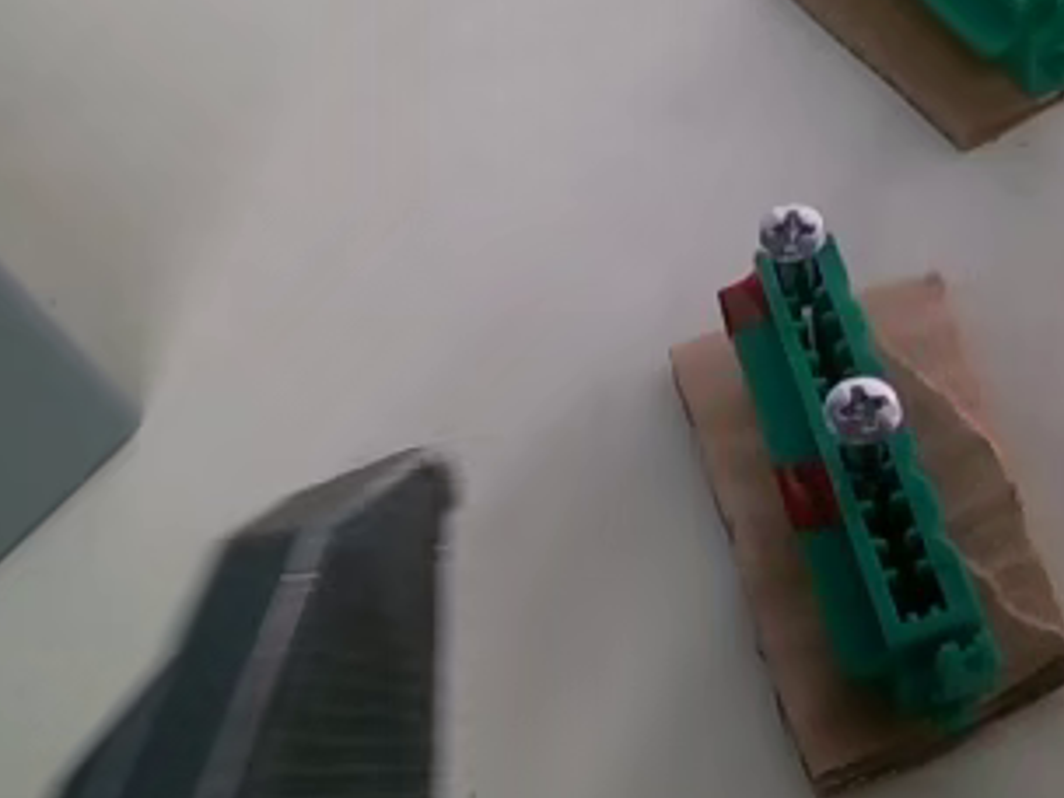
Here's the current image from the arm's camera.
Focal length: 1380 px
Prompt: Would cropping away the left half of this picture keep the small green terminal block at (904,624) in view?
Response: yes

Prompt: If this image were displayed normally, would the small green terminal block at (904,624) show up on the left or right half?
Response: right

